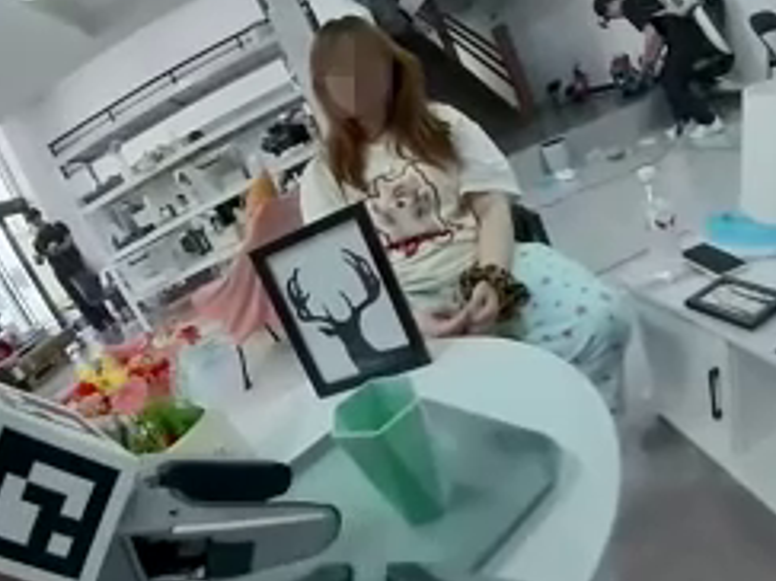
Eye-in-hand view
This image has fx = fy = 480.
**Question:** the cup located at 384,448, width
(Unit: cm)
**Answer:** 5.1 centimeters

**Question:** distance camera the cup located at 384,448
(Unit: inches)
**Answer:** 12.0 inches

